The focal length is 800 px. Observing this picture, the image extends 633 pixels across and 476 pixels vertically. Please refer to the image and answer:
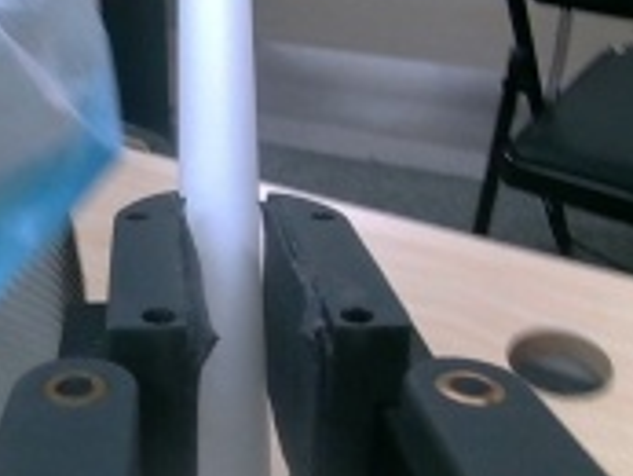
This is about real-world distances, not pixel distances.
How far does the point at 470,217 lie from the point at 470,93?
1.571 feet

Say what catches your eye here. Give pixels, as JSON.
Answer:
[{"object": "white stick", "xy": [221, 140]}]

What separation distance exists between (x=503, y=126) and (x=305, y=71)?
115.3 centimetres

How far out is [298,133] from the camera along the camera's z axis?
198.5cm

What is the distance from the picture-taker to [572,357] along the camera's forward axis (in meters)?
0.46

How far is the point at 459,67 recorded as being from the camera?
1.71m

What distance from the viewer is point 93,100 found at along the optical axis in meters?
0.19

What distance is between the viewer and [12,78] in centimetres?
16.3

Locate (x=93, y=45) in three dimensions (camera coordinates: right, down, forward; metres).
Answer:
(-0.057, -0.050, 0.198)

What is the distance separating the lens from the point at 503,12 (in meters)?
1.61

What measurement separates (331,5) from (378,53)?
14.5 cm

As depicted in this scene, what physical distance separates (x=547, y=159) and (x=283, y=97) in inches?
45.02

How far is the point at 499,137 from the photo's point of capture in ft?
3.67

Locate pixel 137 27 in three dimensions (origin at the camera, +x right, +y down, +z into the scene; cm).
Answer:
(-34.5, -40.7, 149.3)

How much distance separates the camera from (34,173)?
172mm

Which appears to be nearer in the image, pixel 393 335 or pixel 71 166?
pixel 393 335

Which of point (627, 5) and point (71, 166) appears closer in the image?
point (71, 166)
